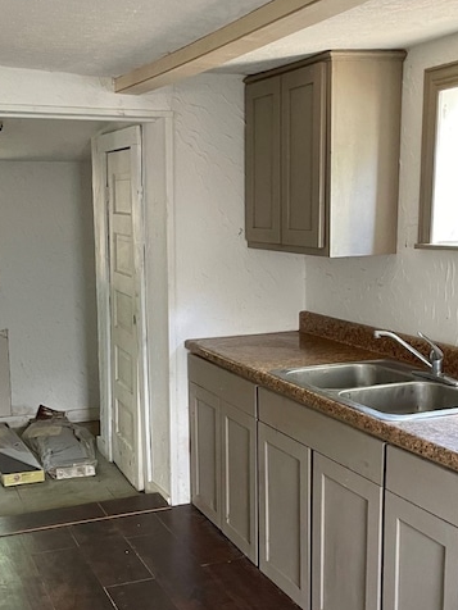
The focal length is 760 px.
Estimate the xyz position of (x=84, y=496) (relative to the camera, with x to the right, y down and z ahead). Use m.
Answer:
(-0.81, 1.07, 4.19)

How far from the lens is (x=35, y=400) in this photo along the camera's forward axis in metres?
5.96

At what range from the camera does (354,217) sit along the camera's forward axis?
127 inches

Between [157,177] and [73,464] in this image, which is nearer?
[157,177]

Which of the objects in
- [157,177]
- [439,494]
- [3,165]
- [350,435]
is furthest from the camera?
[3,165]

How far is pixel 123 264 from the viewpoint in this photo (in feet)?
14.1

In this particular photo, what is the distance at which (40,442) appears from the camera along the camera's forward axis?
4.79 metres

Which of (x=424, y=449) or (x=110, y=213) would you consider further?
(x=110, y=213)

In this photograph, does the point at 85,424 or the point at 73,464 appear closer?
the point at 73,464

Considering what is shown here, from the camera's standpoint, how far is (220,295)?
3917 mm

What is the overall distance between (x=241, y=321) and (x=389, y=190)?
1.08 metres

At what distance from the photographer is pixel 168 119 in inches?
147

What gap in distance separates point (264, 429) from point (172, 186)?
1.35m

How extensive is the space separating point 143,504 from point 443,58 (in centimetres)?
256

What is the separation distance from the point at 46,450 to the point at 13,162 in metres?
2.28

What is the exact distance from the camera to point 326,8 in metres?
2.20

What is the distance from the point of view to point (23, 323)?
5.88 meters

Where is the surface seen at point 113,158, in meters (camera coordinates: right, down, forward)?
(-0.65, -0.81, 4.31)

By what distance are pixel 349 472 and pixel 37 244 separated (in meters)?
4.00

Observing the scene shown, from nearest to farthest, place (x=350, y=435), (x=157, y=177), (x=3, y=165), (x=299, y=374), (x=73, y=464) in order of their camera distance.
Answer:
(x=350, y=435)
(x=299, y=374)
(x=157, y=177)
(x=73, y=464)
(x=3, y=165)

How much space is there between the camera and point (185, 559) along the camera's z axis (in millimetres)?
3324

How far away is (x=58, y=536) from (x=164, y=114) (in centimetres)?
209

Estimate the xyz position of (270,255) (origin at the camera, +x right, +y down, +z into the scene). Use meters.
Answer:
(0.21, -0.25, 3.99)
